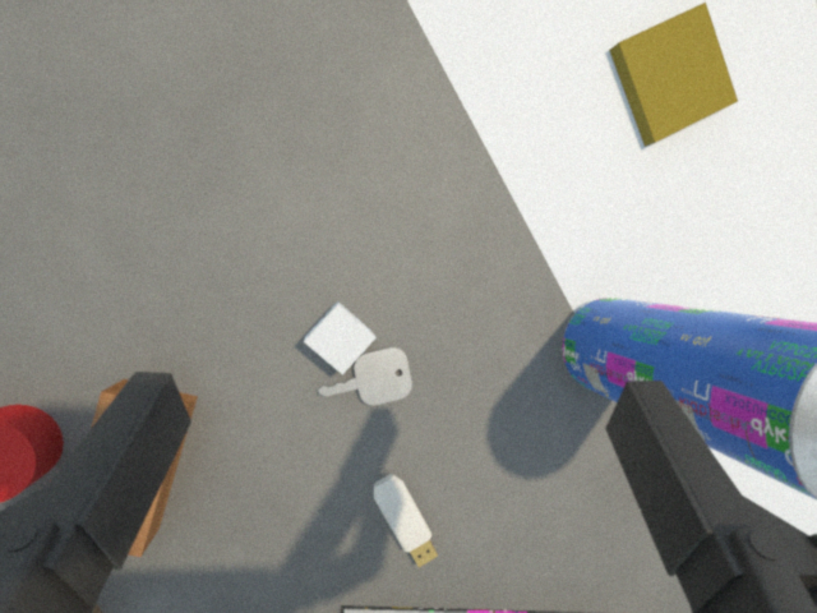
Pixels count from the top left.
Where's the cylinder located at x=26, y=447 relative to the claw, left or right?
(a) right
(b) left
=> b
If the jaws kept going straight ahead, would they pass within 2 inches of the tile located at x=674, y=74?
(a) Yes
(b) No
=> b
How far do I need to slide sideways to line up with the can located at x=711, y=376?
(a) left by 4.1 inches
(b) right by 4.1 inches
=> b
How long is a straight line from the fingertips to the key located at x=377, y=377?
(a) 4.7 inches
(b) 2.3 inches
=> a
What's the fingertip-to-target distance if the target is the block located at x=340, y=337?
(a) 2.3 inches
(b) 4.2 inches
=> b
